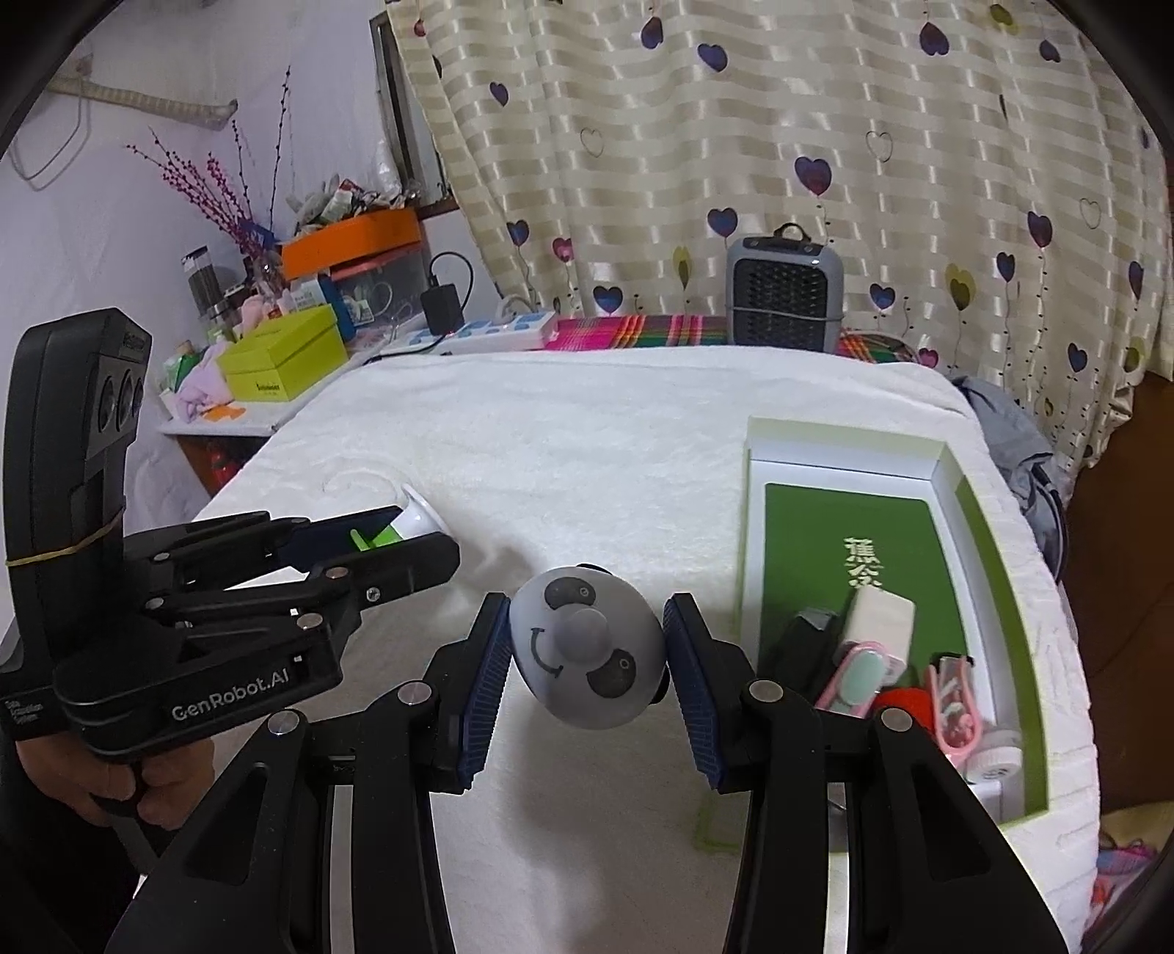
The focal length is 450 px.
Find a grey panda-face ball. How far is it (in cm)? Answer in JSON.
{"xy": [588, 641], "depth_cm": 10.0}
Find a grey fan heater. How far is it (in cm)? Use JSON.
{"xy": [784, 286], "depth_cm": 35.7}
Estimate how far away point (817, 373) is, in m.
0.36
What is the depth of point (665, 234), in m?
0.62
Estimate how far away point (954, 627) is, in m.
0.17
